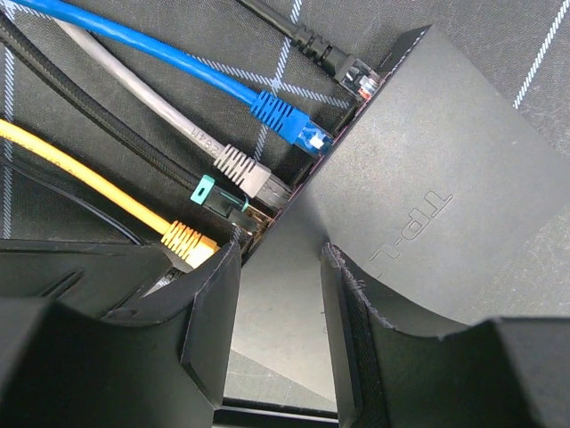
[request] What's the depth of the yellow plug at (189, 243) in this frame?
[reply] 15.4 cm
[request] Range to the TP-Link switch at (427, 160)?
[reply] 14.0 cm
[request] Which is at a greater distance from the camera, pixel (220, 22) or pixel (277, 155)?
[reply] pixel (277, 155)
[request] Find the distance between the yellow plug at (189, 243) and the TP-Link switch at (427, 160).
[reply] 10.7 cm
